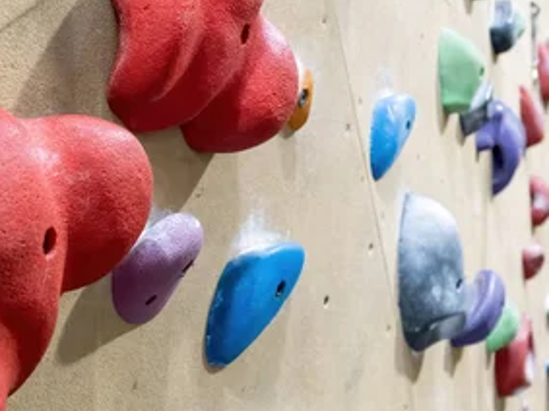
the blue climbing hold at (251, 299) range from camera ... 5.0 feet
